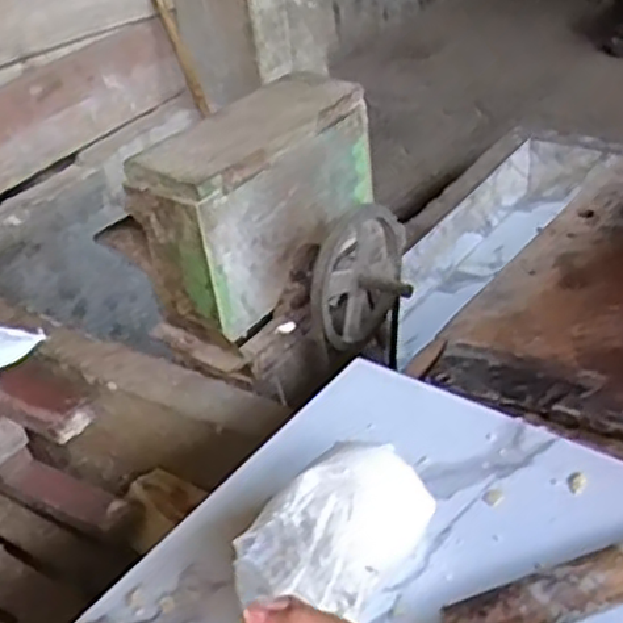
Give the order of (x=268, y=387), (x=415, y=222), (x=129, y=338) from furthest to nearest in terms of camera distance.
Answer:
(x=415, y=222) → (x=129, y=338) → (x=268, y=387)

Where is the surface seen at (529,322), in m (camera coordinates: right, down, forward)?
(0.214, 0.011, 0.857)

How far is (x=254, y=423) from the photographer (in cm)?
112.0

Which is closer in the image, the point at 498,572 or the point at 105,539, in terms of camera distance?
the point at 498,572

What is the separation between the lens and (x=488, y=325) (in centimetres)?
86.0

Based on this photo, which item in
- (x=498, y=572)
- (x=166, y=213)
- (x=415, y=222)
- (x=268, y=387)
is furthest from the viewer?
(x=415, y=222)

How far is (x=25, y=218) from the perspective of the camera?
1729 millimetres

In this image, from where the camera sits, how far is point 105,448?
51.53 inches

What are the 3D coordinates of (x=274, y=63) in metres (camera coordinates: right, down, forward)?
(-0.085, -0.566, 2.001)

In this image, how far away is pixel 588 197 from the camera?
104.7 cm

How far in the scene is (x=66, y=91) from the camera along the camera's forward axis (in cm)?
178.8

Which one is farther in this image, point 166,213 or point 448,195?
point 448,195

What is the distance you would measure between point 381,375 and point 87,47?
1.38m

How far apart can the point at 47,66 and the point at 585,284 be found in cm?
130.2

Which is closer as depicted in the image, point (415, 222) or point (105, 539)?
point (105, 539)

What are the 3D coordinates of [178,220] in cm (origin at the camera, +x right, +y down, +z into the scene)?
(-16.0, -11.0, 106.7)

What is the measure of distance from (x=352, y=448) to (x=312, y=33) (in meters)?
1.60

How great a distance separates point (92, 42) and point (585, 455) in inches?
61.55

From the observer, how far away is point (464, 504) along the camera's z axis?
2.202 feet

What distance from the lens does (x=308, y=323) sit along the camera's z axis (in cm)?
121.3

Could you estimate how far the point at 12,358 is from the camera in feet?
3.83

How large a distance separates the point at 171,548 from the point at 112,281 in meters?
1.32

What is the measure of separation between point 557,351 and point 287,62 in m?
1.40
